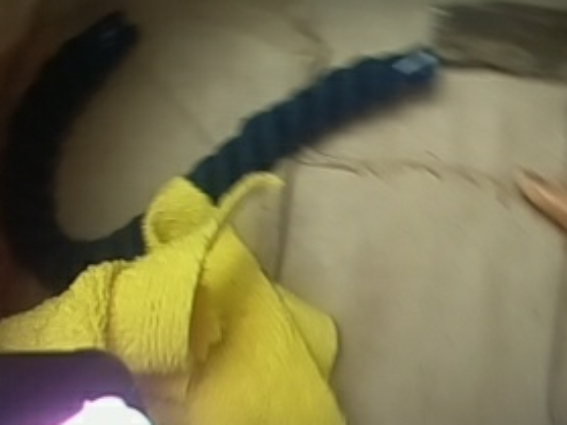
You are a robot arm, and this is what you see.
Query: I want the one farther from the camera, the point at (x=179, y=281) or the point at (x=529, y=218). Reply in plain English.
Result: When the point at (x=179, y=281) and the point at (x=529, y=218) are compared by camera distance, the farther is the point at (x=529, y=218).
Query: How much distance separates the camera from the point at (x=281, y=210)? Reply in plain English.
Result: The point at (x=281, y=210) lies at roughly 23.8 centimetres from the camera.
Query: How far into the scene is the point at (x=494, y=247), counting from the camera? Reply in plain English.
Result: Seen from the camera, the point at (x=494, y=247) lies at a depth of 22.7 centimetres.
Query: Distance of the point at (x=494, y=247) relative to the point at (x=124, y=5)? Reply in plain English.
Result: From the point at (x=124, y=5) to the point at (x=494, y=247) it is 15.9 centimetres.
